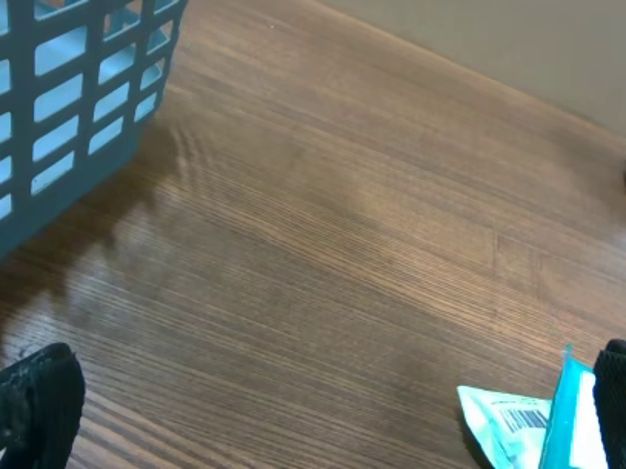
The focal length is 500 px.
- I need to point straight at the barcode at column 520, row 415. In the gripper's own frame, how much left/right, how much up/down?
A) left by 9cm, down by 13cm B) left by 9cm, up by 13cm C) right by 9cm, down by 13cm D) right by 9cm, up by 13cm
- C) right by 9cm, down by 13cm
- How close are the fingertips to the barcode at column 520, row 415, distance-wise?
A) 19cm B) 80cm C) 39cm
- A) 19cm
